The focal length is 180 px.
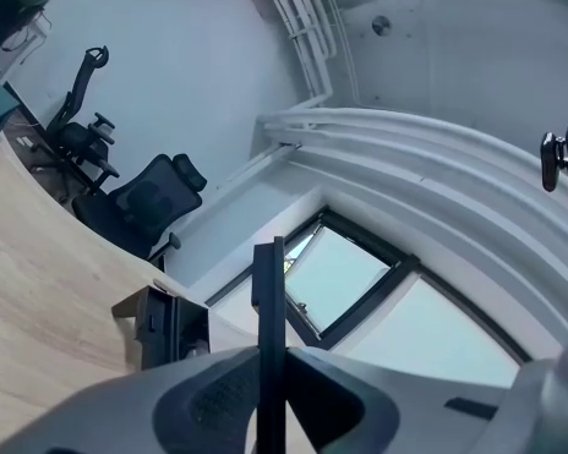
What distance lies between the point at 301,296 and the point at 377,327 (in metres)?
0.71

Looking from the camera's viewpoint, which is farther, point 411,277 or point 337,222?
point 337,222

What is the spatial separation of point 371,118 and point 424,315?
1.23m

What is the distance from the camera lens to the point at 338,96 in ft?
7.02

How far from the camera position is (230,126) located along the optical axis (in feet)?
6.42

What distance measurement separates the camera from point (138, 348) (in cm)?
18.0

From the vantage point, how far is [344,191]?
1.42 meters

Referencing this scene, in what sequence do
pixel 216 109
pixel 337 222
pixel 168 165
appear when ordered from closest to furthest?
pixel 168 165
pixel 337 222
pixel 216 109

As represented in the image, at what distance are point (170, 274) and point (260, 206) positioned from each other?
1064 millimetres

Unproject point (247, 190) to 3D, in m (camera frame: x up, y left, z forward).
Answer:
(0.412, 0.394, 2.035)

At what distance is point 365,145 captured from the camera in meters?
1.19

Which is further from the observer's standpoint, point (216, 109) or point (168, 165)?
point (216, 109)

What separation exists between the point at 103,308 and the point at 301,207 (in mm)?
1504

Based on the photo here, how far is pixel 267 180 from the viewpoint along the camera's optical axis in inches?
79.05

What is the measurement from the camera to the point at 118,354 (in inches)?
5.65

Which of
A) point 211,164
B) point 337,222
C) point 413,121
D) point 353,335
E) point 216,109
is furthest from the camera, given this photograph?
point 211,164

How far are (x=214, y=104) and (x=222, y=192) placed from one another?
977 mm

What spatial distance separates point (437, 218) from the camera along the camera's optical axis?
984 mm

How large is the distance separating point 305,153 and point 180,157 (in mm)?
1197

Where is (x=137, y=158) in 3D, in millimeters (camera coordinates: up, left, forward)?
(750, 1441, 1539)

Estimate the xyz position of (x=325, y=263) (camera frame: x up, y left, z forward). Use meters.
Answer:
(-0.317, -0.363, 1.588)

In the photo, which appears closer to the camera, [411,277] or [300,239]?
[411,277]

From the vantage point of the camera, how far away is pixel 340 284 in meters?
1.40
